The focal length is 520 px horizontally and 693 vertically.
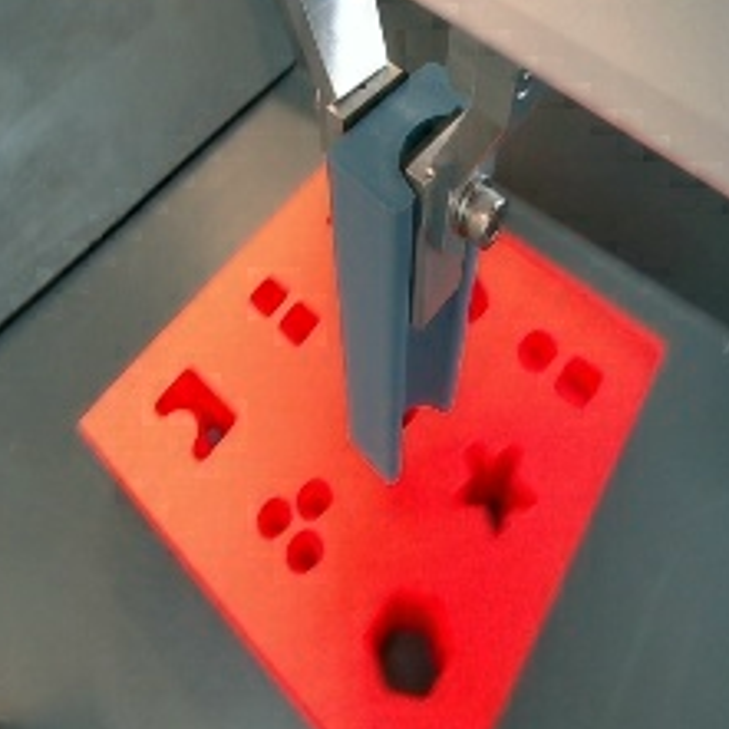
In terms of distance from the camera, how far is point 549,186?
37.8 centimetres

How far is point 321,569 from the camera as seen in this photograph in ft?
0.77

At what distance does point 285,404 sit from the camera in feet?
0.89

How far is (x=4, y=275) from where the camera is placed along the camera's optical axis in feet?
1.18

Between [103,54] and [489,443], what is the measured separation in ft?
1.19

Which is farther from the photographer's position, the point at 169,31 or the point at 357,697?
the point at 169,31

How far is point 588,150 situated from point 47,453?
0.38 metres

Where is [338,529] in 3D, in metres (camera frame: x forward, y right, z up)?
(0.241, -0.012, -0.058)

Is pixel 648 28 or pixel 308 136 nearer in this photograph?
pixel 648 28

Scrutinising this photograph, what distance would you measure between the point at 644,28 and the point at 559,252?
1.108 ft

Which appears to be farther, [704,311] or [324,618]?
[704,311]

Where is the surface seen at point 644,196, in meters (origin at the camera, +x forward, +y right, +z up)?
(0.335, 0.185, 0.083)

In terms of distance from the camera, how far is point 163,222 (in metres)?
0.40

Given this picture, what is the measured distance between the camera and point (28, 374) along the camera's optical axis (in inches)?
13.56

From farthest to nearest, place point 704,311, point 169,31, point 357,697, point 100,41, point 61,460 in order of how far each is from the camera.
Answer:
1. point 169,31
2. point 100,41
3. point 704,311
4. point 61,460
5. point 357,697

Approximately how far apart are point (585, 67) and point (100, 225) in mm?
401

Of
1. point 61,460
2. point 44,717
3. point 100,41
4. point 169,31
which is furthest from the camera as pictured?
point 169,31

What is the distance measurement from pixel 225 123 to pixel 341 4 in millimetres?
366

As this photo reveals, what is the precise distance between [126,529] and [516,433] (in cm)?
22.1

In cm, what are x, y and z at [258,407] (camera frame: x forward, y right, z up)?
(27.2, -5.5, -1.7)

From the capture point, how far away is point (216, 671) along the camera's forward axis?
0.26 metres

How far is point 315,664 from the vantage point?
21.6cm

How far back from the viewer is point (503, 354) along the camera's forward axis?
0.28m
